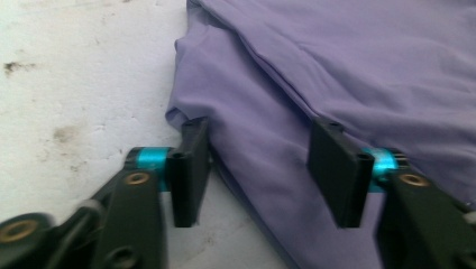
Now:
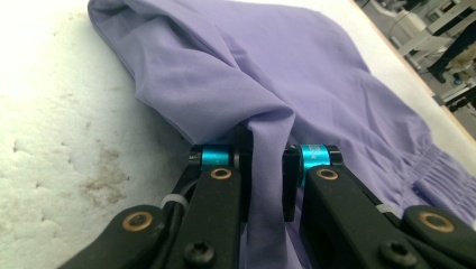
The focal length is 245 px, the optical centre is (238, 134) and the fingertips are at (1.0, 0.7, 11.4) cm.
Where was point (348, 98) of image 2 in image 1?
[460, 41]
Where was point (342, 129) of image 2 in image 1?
[455, 75]
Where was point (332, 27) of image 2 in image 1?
out of view
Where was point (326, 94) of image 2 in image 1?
[429, 43]
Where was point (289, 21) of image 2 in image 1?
out of view
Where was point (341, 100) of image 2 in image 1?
[451, 46]
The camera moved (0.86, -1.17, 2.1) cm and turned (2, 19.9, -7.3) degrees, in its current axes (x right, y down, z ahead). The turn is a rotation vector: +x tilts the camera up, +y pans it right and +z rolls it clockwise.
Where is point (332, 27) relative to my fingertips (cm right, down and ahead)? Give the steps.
In image 1: out of view, so can't triangulate
Depth ≈ 21.6 cm
Right of the camera ≈ 8.4 cm
Down from the camera ≈ -9.6 cm
Offset = (right, down, depth) - fingertips = (8.4, -9.6, 21.6) - (1.0, 0.7, 11.4) = (7.4, -10.3, 10.2) cm
Between the fingers? no
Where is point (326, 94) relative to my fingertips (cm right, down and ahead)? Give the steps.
In image 1: (429, 43)
Lens distortion: small
With the camera's turn undone = (429, 43) rotated by (-2, -19.9, 7.3) degrees = (324, 83)
Disparity in y = 83 - 94 = -11 px
Pixels from centre = 83 - 134 = -51 px
Depth = (focal length × move down - pixels from centre × move ahead) / disparity = (245 × (-1.17) - (-51) × 2.1) / (-11) = (-286.65 - (-107.1)) / (-11) = -179.55 / (-11) = 16.3 cm
Right of the camera = (x - centre x) × depth / focal length = (326 - 238) × 16.3 / 245 = 5.9 cm
Down from the camera = (y - centre y) × depth / focal length = (94 - 134) × 16.3 / 245 = -2.7 cm
Offset = (right, down, depth) - fingertips = (5.9, -2.7, 16.3) - (1.0, 0.7, 11.4) = (4.9, -3.4, 4.9) cm
Between the fingers? no
